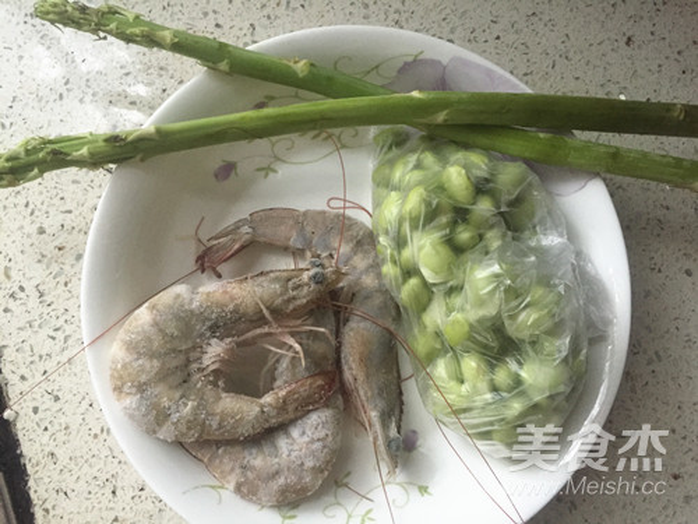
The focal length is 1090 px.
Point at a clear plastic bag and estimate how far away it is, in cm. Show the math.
Location: (482, 285)
Edges: (423, 137), (535, 425)
Apparent span = √((535 − 423)² + (425 − 137)²) = 309 px
Actual span ≈ 11.1 cm
Depth = focal length × actual span ÷ apparent span = 1090 × 11.1 ÷ 309 = 39.2 cm
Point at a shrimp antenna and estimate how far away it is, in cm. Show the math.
Location: (88, 344)
Edges: (3, 414), (196, 268)
Apparent span = √((196 − 3)² + (414 − 268)²) = 242 px
Actual span ≈ 9.6 cm
Depth = focal length × actual span ÷ apparent span = 1090 × 9.6 ÷ 242 = 43.2 cm
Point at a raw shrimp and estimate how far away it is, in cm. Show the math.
Location: (353, 292)
Edges: (281, 208), (395, 468)
Apparent span = √((395 − 281)² + (468 − 208)²) = 284 px
Actual span ≈ 11.0 cm
Depth = focal length × actual span ÷ apparent span = 1090 × 11.0 ÷ 284 = 42.2 cm
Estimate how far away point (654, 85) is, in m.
0.445
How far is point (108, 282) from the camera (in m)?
0.409
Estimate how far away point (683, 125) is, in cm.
41.1
